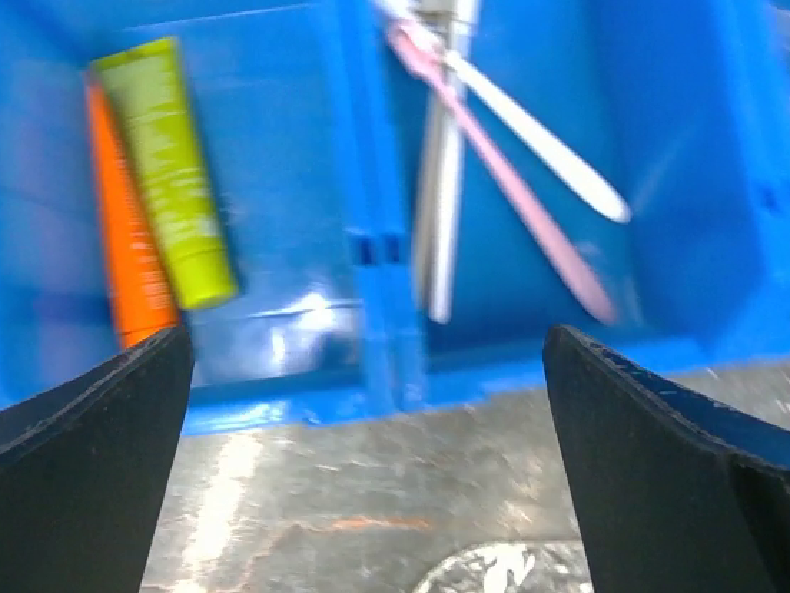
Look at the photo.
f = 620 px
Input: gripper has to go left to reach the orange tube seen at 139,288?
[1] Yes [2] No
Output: [1]
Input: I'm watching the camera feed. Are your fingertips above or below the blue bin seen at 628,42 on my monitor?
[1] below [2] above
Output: [1]
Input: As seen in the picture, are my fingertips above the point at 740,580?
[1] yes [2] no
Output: [1]
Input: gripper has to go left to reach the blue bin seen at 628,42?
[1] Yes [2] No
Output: [2]
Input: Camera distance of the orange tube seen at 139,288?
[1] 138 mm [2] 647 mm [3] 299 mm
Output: [3]
